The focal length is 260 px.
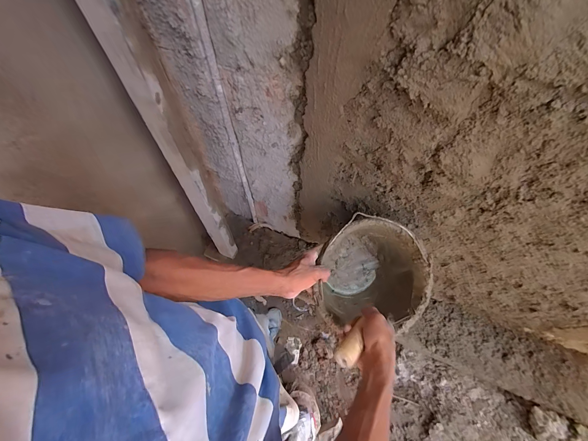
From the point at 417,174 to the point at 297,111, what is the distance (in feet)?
0.83

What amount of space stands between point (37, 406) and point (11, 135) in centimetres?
40.2

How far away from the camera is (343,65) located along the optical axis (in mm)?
370

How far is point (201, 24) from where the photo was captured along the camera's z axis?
42.8 cm

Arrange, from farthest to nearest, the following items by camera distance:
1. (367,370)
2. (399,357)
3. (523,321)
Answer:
(399,357)
(523,321)
(367,370)

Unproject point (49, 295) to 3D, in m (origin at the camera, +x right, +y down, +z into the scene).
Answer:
(-0.182, 0.056, 0.197)

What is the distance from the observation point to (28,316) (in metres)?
0.18

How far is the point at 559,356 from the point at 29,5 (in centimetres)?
146.8

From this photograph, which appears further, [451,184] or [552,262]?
[552,262]

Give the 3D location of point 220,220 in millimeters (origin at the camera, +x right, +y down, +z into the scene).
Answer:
(-217, 1, 781)

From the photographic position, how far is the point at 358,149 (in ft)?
1.63

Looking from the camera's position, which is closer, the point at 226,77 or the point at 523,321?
the point at 226,77

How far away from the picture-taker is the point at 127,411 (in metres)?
0.19

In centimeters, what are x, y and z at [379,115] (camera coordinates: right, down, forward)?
(13.5, -16.6, 41.9)

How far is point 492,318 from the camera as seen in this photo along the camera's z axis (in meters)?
0.86

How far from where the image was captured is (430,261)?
54.2 cm

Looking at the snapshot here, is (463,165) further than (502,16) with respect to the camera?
Yes

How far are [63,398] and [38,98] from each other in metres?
0.42

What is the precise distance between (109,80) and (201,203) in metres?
0.32

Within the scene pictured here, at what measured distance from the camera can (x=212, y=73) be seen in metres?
0.51

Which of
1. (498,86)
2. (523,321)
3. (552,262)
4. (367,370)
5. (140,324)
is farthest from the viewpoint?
(523,321)

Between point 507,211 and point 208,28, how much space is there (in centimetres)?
59.8

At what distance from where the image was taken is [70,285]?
219 millimetres
